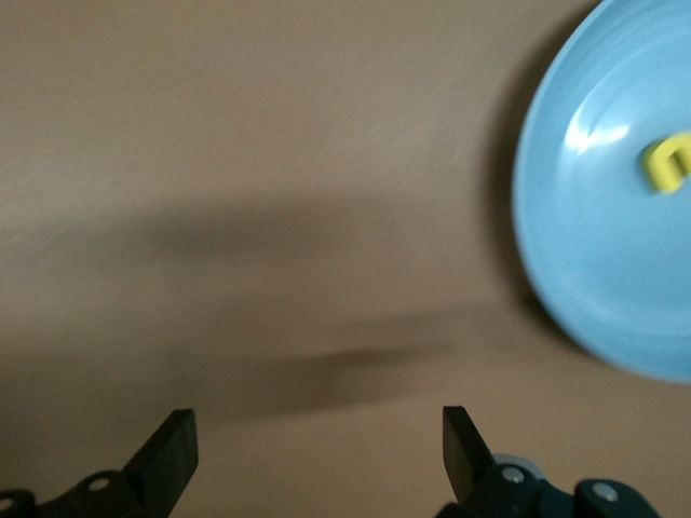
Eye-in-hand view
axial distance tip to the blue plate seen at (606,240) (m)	0.052
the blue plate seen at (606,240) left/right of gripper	right
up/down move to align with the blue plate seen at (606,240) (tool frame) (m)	0.064 up
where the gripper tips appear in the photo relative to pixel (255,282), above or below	below
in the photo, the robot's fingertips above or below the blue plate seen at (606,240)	below
